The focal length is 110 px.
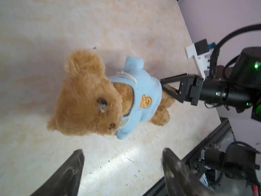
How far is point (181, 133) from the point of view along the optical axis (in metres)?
0.439

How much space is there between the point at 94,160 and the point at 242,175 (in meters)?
0.414

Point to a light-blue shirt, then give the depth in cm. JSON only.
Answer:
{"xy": [144, 88], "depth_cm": 24.4}

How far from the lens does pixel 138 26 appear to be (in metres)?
0.431

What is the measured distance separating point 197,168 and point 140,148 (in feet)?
0.833

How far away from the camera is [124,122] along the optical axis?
23.4cm

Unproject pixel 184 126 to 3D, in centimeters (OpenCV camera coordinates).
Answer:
(21.2, 10.2, 45.7)

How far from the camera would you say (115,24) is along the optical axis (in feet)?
1.222

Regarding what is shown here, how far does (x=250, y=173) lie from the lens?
33.7cm

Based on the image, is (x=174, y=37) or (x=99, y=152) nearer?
(x=99, y=152)

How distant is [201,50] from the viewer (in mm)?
277

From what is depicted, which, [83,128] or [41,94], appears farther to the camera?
[41,94]

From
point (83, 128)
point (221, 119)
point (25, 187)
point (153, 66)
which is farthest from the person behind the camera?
point (221, 119)

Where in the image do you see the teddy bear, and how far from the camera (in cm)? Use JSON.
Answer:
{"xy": [85, 94], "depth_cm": 14.3}

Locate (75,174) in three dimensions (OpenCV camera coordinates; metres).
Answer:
(-0.041, 0.053, 0.080)

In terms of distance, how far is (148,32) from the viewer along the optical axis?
0.454m

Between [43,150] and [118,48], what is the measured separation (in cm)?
32.5

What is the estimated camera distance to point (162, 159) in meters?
0.368

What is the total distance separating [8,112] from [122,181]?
294 millimetres
